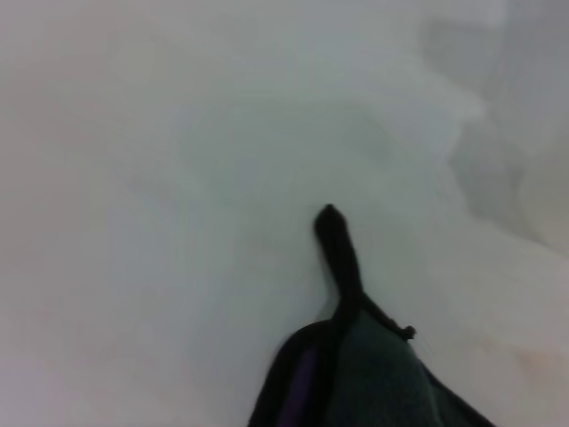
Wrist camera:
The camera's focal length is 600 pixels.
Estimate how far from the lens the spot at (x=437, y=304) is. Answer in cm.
25.5 cm.

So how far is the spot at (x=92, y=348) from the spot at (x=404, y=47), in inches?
9.1 in.

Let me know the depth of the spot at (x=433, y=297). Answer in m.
0.256 m.

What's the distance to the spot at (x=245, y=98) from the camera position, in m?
0.297 m.

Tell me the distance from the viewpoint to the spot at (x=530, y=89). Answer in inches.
13.4 in.

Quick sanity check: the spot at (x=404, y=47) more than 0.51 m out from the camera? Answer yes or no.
No.

